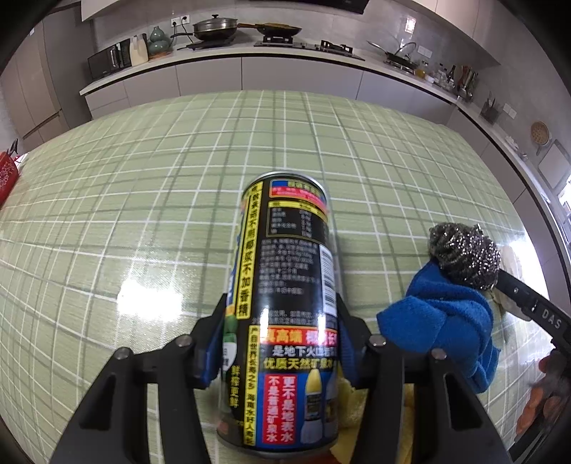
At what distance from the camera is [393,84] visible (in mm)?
1047

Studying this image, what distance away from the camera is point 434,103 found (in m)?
1.084

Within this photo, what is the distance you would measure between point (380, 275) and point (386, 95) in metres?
1.595

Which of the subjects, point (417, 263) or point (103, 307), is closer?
point (103, 307)

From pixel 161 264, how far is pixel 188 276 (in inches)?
0.98

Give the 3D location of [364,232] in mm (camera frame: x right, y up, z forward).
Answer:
(71, 9, 170)

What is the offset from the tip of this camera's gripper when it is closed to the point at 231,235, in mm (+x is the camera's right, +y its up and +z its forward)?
(-34, 41, 28)

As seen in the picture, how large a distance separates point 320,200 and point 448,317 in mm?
106

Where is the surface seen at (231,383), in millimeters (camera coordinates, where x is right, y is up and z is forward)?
(-18, -54, 70)

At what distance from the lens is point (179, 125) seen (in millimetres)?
243

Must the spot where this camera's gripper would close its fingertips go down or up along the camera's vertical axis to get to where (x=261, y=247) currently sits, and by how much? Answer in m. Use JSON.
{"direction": "up", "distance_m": 0.033}

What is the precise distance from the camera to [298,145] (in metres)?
0.226

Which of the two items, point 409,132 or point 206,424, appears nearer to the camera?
point 206,424

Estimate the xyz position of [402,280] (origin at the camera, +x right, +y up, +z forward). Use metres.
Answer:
(0.096, -0.029, 0.148)

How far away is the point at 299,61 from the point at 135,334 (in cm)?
147.4

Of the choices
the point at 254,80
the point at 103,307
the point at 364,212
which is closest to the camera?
the point at 103,307

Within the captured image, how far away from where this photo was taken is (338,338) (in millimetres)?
86

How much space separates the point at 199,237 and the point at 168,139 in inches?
6.46

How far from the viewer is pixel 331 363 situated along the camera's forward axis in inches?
2.95

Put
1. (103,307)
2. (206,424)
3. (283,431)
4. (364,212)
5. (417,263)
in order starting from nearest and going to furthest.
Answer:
1. (283,431)
2. (206,424)
3. (103,307)
4. (417,263)
5. (364,212)

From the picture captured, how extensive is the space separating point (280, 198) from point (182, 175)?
5.27 inches

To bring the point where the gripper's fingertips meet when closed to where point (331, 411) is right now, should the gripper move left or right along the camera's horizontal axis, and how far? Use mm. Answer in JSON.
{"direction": "right", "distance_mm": 21}

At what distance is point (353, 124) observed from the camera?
27.0 cm

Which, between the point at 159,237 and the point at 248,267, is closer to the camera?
the point at 248,267

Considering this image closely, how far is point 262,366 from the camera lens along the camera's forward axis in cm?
6.9

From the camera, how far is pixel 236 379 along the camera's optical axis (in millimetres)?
69

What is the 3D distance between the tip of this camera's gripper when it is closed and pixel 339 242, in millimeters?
67
